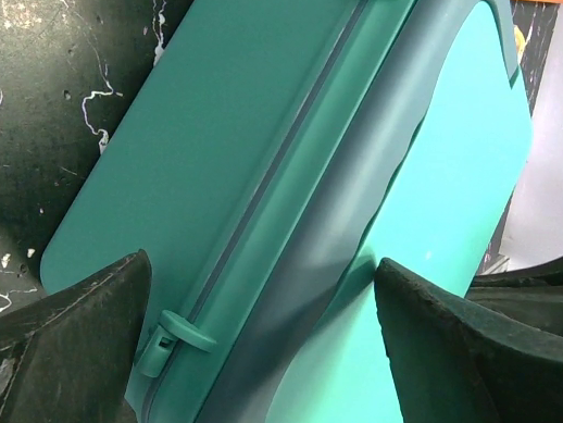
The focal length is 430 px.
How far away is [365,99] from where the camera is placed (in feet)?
0.409

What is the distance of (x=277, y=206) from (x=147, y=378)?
2.53 inches

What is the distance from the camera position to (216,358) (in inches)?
4.56

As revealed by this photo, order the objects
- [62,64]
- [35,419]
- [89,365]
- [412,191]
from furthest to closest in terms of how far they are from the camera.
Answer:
[62,64] → [412,191] → [89,365] → [35,419]

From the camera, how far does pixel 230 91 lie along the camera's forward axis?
0.162 metres

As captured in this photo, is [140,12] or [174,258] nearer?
[174,258]

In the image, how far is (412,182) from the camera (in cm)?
14.3

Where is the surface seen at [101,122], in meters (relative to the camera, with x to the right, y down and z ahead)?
(-0.095, -0.047, 0.220)

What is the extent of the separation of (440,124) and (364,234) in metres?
0.050

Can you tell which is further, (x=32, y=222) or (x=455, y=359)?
(x=32, y=222)

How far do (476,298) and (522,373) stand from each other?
0.692 ft

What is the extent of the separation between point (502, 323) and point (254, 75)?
11.4 centimetres

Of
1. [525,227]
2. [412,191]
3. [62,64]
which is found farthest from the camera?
[525,227]

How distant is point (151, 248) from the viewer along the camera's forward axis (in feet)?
0.493

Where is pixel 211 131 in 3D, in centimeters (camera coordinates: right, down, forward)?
(-2.6, -3.0, 15.8)

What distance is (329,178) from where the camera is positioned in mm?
121

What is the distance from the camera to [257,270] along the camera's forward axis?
121mm

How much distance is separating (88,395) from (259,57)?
12.5 cm

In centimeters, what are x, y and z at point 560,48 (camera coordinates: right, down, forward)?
(46.8, -27.4, 72.5)

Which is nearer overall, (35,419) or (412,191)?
(35,419)

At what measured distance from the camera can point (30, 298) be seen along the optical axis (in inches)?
8.61

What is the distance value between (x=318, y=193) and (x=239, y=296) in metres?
0.037

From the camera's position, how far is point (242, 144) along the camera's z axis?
14.5cm
